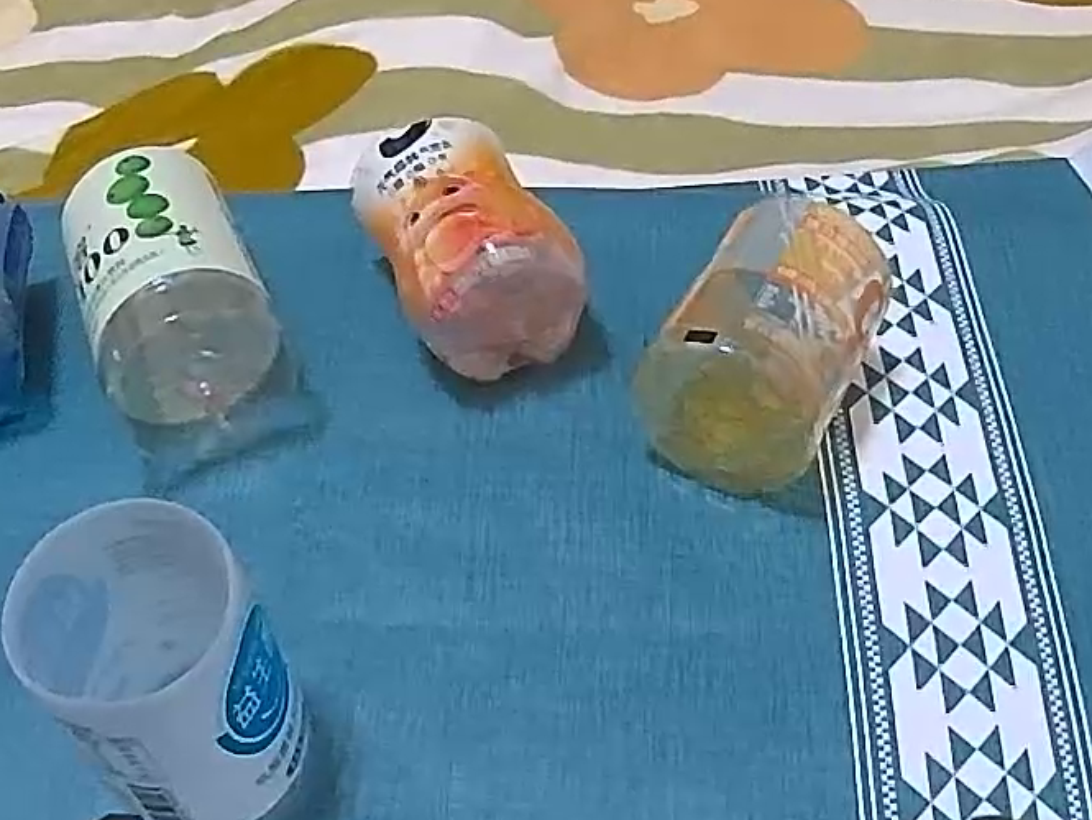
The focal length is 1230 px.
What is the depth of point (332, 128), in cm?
74.3
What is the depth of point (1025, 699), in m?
0.33
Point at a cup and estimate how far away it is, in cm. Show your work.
Location: (132, 620)
Opposite edges: (50, 531), (285, 792)
Apparent span = sqrt((285 - 50)**2 + (792 - 531)**2) = 351 px
Physical span ~ 8.8 cm
Distance = focal length * physical span / apparent span = 1230 * 8.8 / 351 = 30.8 cm
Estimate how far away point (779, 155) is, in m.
0.74
